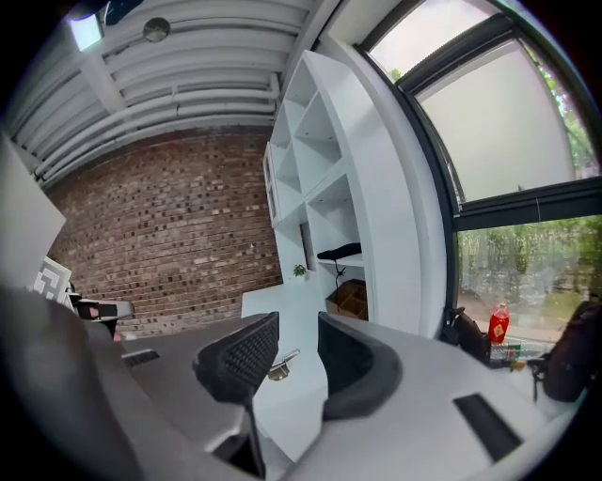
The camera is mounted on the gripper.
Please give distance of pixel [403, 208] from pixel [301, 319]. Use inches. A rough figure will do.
22 in
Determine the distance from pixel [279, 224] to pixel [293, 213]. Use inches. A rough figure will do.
11 in
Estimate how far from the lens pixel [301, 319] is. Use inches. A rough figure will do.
22 in
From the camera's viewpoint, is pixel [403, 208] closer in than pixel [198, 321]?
yes
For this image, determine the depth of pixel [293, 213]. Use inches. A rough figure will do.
31 in
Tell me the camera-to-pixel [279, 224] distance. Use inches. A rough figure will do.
41 in
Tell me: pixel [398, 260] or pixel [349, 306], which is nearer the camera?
pixel [398, 260]
